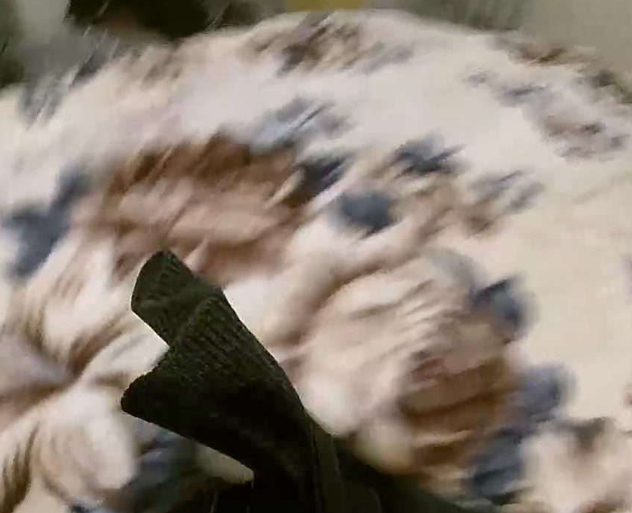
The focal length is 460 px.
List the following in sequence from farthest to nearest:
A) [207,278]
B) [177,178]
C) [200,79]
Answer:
[200,79] > [177,178] > [207,278]

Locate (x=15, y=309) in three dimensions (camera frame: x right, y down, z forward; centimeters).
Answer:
(-15.3, 2.2, 19.4)

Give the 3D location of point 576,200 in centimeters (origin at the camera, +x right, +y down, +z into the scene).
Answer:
(24.6, -6.2, 38.0)

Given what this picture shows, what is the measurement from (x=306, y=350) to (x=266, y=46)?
392 mm

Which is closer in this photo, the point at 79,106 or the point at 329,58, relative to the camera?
the point at 79,106

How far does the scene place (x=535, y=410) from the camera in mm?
224

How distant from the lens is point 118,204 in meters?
0.254

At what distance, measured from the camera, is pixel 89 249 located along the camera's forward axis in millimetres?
228

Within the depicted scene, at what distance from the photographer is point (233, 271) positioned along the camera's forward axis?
239 millimetres

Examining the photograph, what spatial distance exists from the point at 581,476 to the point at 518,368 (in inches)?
2.97

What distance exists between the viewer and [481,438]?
0.207m

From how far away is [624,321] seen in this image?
293 mm

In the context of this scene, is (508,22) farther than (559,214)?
Yes

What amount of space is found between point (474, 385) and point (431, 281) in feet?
0.224

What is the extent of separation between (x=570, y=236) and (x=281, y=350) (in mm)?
269

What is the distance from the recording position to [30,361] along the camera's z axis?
17.9 cm

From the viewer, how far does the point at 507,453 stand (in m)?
0.204

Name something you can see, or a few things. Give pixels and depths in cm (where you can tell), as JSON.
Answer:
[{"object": "blanket", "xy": [436, 240], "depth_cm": 29.0}, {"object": "garment", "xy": [206, 358]}]
